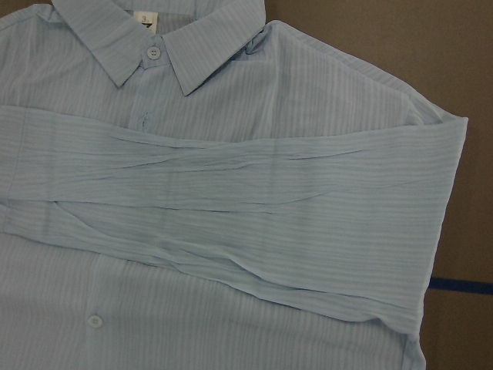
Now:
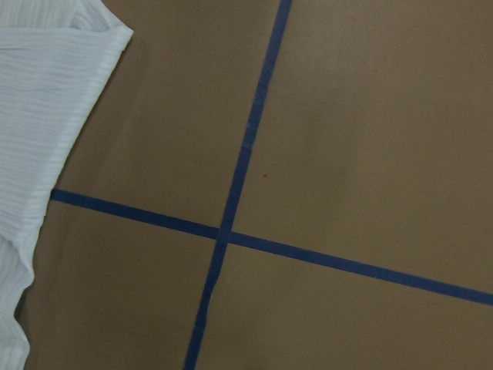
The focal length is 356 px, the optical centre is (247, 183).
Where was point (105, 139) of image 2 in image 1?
[458, 222]
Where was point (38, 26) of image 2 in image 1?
[375, 128]
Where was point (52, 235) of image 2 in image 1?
[428, 322]
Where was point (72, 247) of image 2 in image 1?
[449, 331]
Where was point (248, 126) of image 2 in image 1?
out of view
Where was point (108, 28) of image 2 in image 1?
[439, 120]
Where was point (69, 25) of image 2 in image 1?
[404, 123]
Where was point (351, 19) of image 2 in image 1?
out of view
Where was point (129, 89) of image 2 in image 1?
[470, 172]
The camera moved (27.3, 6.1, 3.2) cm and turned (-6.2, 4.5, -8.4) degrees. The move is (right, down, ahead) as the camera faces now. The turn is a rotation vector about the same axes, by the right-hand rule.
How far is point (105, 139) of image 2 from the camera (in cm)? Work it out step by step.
Match in image 1: (458, 222)
Lens distortion: small
Without the rotation = (458, 222) rotated by (6.2, -4.5, 8.4) degrees = (415, 209)
Parallax in x = 415 - 105 = 310 px
Pixels from centre = 415 - 247 = 168 px
Depth = (focal length * move right - pixels from centre * move ahead) / parallax = (356 * 27.3 - 168 * 3.2) / 310 = (9718.8 - 537.6) / 310 = 9181.2 / 310 = 29.6 cm
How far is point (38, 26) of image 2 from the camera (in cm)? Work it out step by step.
Match in image 1: (375, 128)
Lens distortion: small
Without the rotation = (375, 128) rotated by (6.2, -4.5, 8.4) degrees = (356, 107)
Parallax in x = 356 - 38 = 318 px
Pixels from centre = 356 - 247 = 109 px
Depth = (focal length * move right - pixels from centre * move ahead) / parallax = (356 * 27.3 - 109 * 3.2) / 318 = (9718.8 - 348.8) / 318 = 9370 / 318 = 29.5 cm
